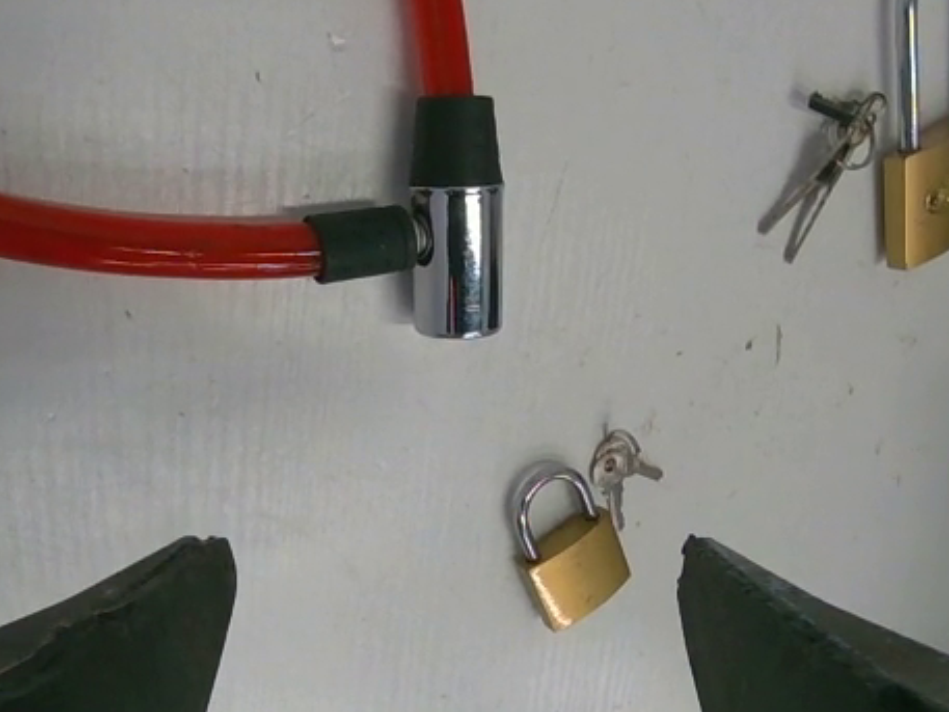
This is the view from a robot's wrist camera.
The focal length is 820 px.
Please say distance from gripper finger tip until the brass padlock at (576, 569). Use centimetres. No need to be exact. ~14 centimetres.
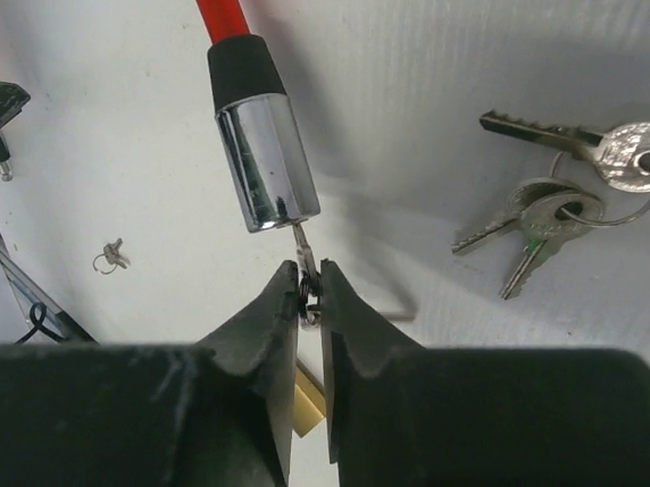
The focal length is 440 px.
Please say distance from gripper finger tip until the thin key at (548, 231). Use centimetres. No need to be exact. ~7 centimetres.
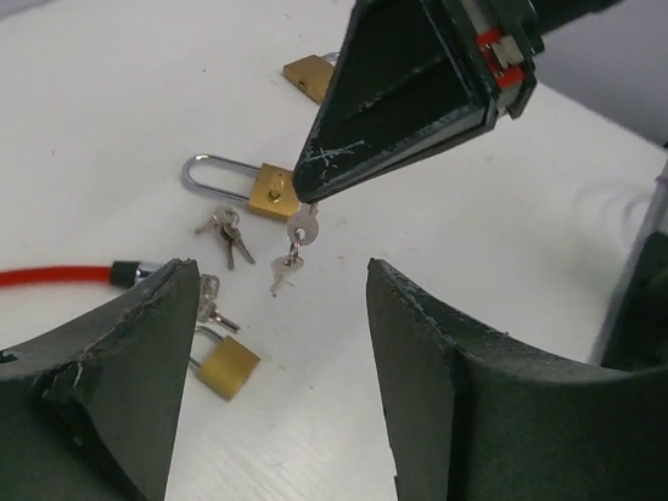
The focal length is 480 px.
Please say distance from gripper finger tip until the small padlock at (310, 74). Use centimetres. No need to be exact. ~45 centimetres.
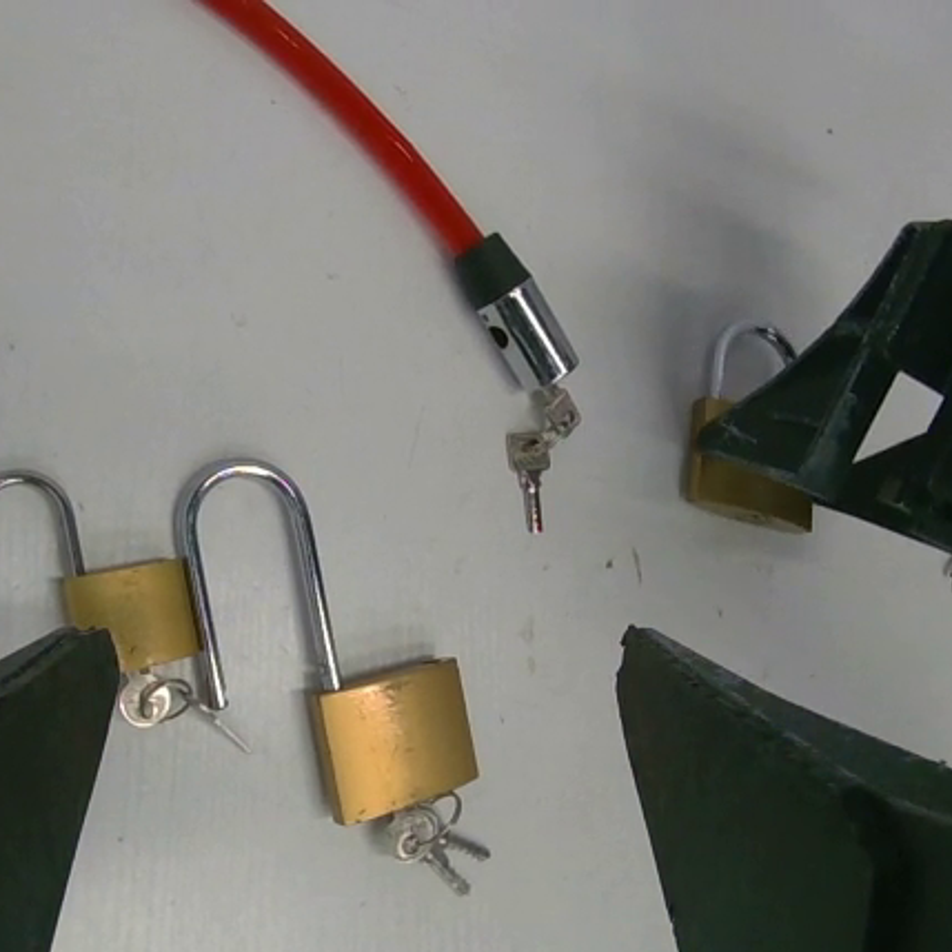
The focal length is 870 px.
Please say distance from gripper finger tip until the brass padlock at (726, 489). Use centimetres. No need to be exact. ~30 centimetres.
